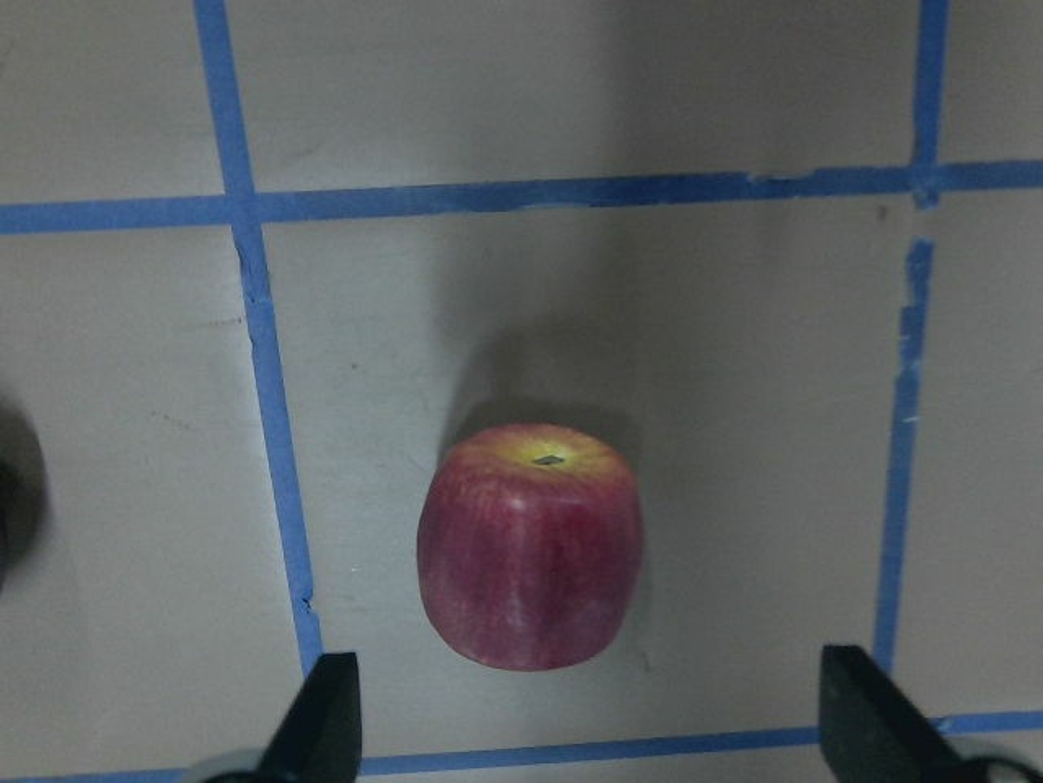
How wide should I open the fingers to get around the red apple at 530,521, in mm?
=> 73
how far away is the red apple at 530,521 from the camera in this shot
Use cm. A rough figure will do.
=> 23
